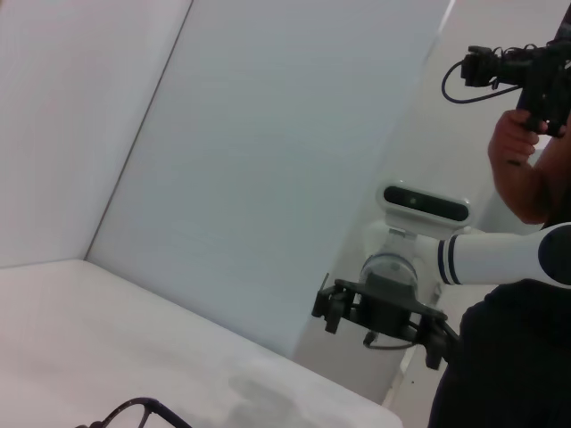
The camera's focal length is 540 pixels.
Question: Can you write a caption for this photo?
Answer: A white robot arm with a black gripper reaches over a white surface beside pale panels, with a person at the right.

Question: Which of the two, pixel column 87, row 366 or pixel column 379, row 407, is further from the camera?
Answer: Pixel column 379, row 407

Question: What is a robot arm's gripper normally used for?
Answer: It is normally used for grasping and moving objects.

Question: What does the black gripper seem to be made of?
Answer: The black gripper seems to be made of plastic or metal.

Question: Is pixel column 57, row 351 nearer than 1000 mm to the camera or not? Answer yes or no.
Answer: Yes

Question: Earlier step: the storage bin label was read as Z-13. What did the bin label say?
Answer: The bin label said Z-13.

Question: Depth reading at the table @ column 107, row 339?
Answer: 662 mm

